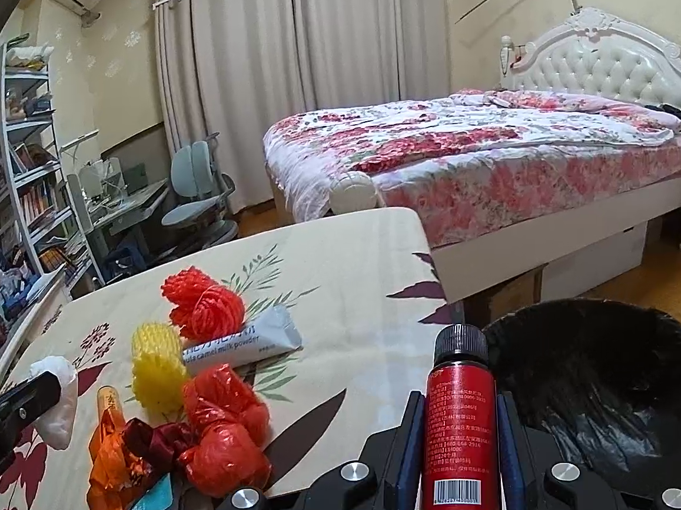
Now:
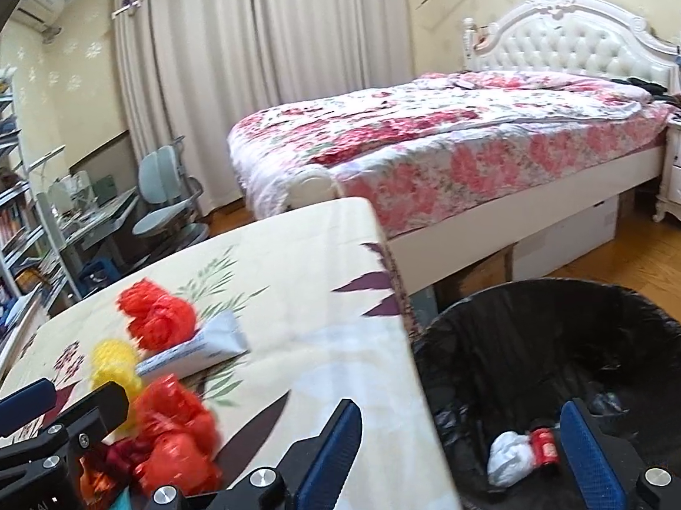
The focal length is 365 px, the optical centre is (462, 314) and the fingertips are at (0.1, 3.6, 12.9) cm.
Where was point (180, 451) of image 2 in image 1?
[234, 440]
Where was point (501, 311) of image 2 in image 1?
[541, 327]
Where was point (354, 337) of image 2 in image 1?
[410, 342]
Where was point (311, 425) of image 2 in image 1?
[371, 421]
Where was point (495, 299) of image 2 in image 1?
[536, 315]
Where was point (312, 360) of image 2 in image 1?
[368, 361]
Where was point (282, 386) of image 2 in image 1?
[337, 384]
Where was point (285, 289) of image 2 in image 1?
[337, 290]
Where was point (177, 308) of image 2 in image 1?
[227, 299]
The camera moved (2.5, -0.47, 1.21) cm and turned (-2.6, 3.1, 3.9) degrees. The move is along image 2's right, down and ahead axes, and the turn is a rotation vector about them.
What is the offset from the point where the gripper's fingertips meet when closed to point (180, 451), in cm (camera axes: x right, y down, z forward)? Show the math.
Match in image 1: (234, 440)
Lens distortion: too large to triangulate
Estimated depth: about 13.2 cm
Right of the camera: about -14.2 cm
Down from the camera: about 6.9 cm
From the fingertips = (right, down, depth) - fingertips = (-14.2, 6.9, 13.2) - (0.1, 3.6, 12.9) = (-14.3, 3.3, 0.3) cm
Is that point where the fingertips would close? no
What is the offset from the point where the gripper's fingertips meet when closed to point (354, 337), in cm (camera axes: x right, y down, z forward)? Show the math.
Match in image 1: (410, 342)
Lens distortion: too large to triangulate
Estimated depth: about 24.2 cm
Right of the camera: about -7.5 cm
Down from the camera: about 1.6 cm
From the fingertips = (right, down, depth) - fingertips = (-7.5, 1.6, 24.2) - (0.1, 3.6, 12.9) = (-7.6, -2.0, 11.3) cm
Is that point where the fingertips would close? no
